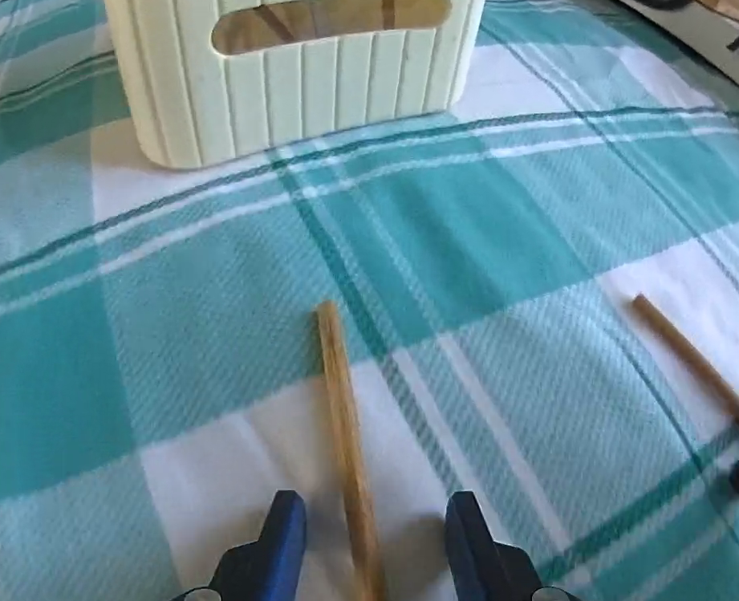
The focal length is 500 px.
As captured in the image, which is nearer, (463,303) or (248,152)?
(463,303)

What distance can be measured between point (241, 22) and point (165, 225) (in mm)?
80

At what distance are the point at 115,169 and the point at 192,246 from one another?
2.70 inches

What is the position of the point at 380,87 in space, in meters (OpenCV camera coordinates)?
(0.005, -0.094, 0.204)

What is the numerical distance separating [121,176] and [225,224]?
2.45 inches

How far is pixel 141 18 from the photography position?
137 mm

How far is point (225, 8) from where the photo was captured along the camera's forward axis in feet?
0.476

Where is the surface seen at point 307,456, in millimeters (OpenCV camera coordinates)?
(-17, 41, 127)

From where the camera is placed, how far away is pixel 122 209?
179 mm

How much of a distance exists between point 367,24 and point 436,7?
32 mm

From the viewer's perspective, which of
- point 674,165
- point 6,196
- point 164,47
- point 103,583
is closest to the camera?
point 103,583

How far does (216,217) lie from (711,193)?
0.837 feet

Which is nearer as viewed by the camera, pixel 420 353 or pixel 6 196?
pixel 420 353

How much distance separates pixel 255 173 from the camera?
7.59 inches

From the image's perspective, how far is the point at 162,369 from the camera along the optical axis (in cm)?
14.0

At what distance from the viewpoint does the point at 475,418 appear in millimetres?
139

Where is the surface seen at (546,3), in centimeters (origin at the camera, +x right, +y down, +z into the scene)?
(15.5, -27.5, 37.1)

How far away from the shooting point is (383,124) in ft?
0.723

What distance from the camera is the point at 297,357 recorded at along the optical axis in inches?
5.69

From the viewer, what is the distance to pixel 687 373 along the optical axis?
156 mm

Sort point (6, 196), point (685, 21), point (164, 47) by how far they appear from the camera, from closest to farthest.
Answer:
point (164, 47)
point (6, 196)
point (685, 21)

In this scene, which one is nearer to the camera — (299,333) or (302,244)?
(299,333)

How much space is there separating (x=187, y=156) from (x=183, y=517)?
14.0cm
